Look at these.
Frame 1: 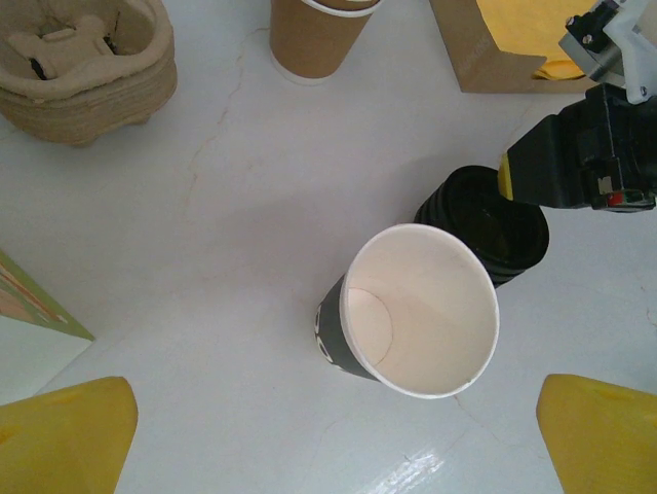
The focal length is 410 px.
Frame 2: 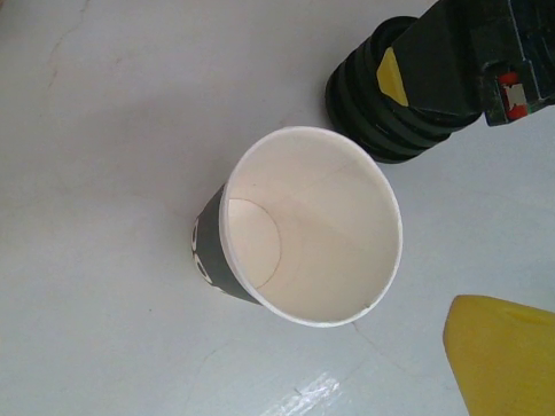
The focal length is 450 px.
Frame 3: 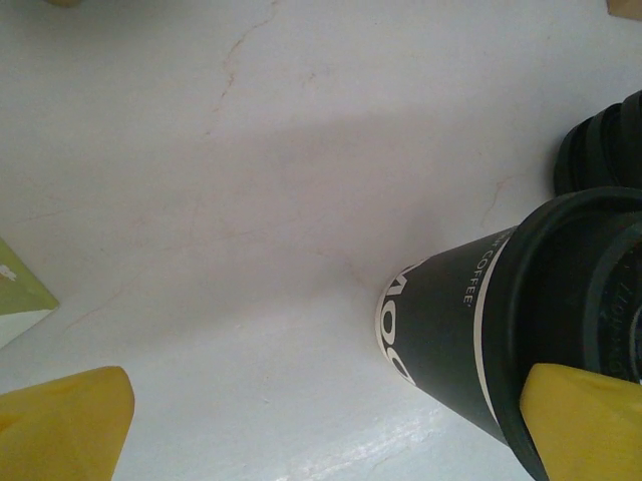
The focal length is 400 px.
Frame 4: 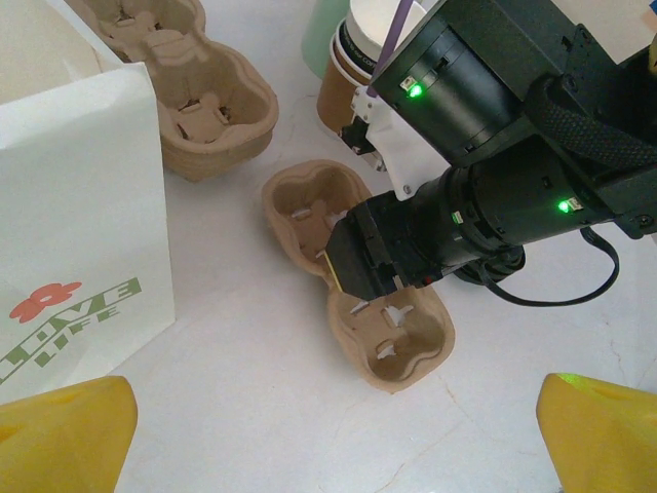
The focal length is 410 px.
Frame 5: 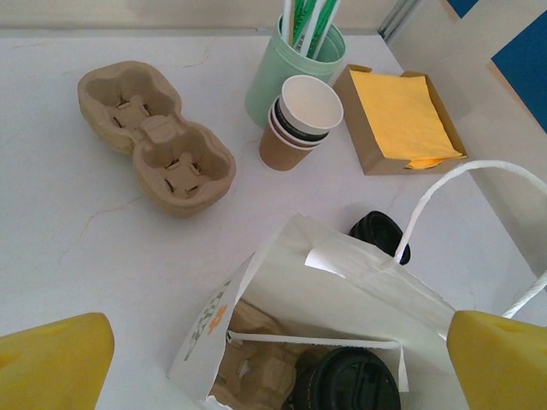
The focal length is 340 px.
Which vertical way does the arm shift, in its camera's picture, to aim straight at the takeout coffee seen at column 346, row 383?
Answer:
Down.
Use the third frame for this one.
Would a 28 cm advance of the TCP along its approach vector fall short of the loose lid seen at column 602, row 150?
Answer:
No.
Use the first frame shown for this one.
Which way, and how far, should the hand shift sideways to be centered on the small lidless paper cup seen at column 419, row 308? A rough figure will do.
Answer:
6 cm right.
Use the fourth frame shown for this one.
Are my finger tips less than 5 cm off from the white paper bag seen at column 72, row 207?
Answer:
No.
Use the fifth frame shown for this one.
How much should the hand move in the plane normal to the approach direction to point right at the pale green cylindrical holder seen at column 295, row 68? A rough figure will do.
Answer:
2 cm right, then 4 cm up.
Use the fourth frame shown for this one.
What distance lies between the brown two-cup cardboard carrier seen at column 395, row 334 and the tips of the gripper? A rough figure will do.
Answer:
30 cm.
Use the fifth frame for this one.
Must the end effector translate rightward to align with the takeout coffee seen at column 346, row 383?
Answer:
Yes.
